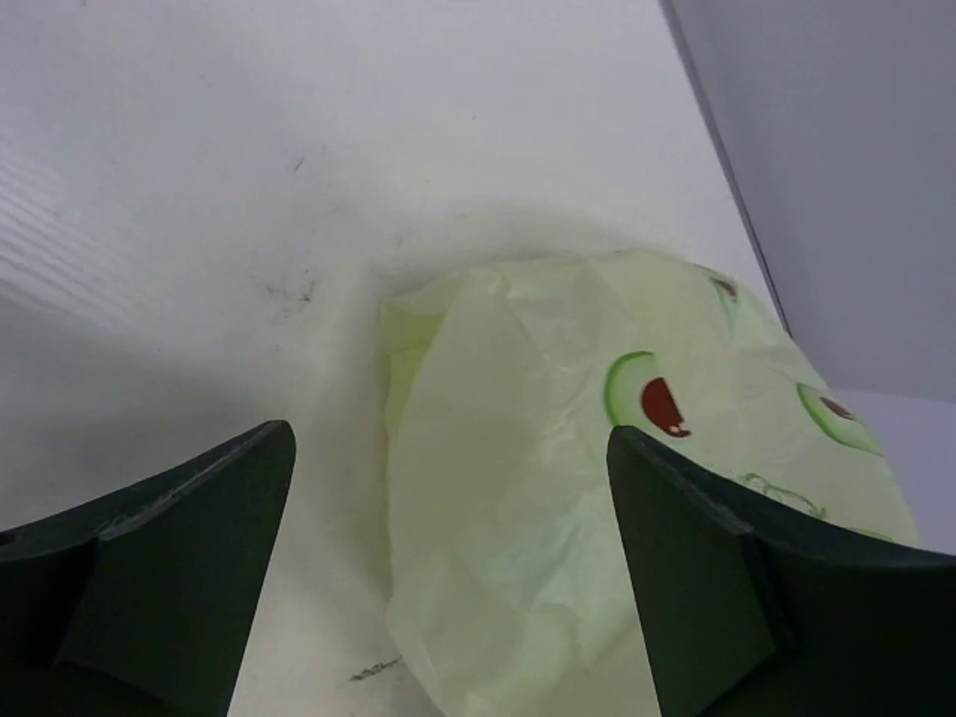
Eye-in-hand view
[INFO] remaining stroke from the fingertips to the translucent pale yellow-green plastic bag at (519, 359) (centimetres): 4.3
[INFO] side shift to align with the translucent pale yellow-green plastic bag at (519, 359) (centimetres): 2.1 right
